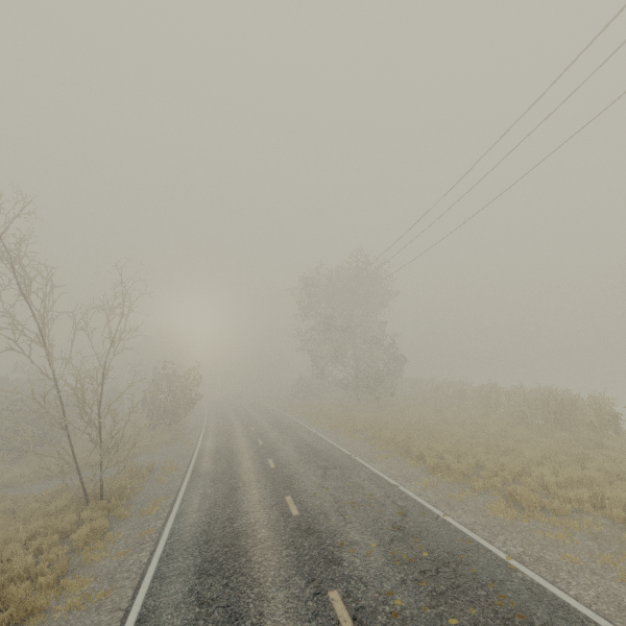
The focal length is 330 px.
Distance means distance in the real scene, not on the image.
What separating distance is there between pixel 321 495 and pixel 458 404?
18.6m

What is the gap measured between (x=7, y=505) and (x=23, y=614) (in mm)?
9375

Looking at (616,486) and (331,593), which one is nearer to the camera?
(331,593)

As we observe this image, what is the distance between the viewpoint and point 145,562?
27.1 ft

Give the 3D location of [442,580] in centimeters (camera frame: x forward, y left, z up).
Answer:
(619, -241, -499)

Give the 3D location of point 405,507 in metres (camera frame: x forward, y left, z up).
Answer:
(9.40, -2.60, -5.52)

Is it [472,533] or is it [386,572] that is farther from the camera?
[472,533]

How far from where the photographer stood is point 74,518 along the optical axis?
36.1 ft

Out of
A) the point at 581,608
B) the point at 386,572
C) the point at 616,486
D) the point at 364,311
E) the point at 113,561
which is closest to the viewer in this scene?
the point at 581,608

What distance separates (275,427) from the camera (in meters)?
24.1

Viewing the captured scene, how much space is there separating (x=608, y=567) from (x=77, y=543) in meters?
12.7

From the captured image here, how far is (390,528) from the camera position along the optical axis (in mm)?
8265

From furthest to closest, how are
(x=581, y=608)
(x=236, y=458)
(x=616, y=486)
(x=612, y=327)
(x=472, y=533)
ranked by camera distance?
(x=612, y=327), (x=236, y=458), (x=616, y=486), (x=472, y=533), (x=581, y=608)

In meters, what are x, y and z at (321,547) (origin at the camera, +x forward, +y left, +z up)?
(7.67, -0.20, -5.42)

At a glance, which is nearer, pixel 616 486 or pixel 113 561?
pixel 113 561

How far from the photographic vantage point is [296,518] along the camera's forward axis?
927 cm

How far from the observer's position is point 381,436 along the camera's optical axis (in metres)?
18.2

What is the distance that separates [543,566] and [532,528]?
5.20 feet

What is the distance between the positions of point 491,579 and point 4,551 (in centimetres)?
1259

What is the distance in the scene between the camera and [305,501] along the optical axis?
1037cm

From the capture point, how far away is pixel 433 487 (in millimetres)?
11067

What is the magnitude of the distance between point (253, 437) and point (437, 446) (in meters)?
11.6
